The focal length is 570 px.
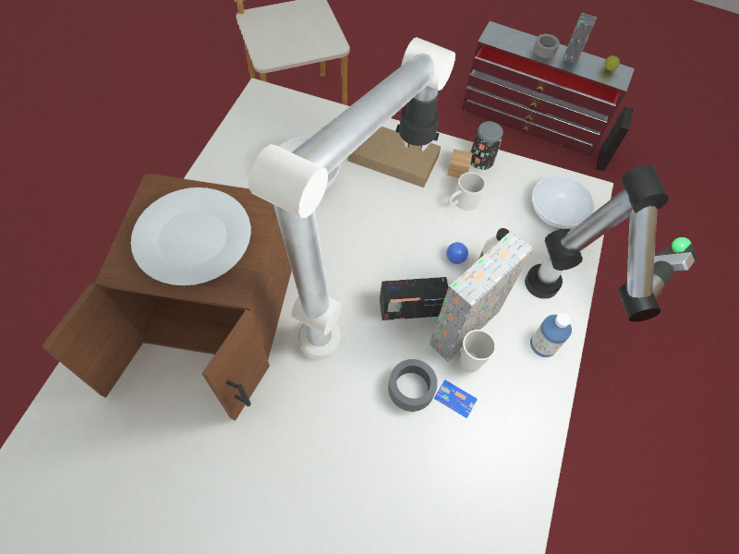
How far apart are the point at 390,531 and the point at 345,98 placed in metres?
2.146

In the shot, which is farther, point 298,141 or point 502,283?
point 298,141

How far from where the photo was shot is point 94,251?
2.512m

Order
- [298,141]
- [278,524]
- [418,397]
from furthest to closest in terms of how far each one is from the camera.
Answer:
[298,141] > [418,397] > [278,524]

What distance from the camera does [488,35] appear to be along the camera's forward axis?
2680 millimetres

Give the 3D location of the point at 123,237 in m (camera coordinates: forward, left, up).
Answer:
(1.136, 0.493, 0.079)

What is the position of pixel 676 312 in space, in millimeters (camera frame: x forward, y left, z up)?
(2472, -1338, -155)

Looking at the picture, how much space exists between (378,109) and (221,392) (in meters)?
0.605

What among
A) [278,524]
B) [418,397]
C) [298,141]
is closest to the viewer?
[278,524]

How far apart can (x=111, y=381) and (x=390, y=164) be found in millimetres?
891

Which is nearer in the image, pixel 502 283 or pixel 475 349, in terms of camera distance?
pixel 502 283

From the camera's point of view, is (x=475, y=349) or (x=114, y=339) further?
(x=475, y=349)

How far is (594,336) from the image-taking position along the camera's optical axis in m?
2.400

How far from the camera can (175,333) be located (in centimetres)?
133.8

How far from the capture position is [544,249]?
150.6 centimetres

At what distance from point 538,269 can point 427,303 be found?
1.054 feet

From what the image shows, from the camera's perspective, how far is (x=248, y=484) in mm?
1189

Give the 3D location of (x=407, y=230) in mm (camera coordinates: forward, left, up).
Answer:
(1520, -103, 125)

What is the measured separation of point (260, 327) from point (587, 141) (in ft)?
6.927

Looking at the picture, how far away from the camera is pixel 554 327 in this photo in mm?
1260

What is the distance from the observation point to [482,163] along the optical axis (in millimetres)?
1604

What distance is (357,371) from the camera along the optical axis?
1.320 meters

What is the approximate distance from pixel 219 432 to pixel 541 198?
103.6cm
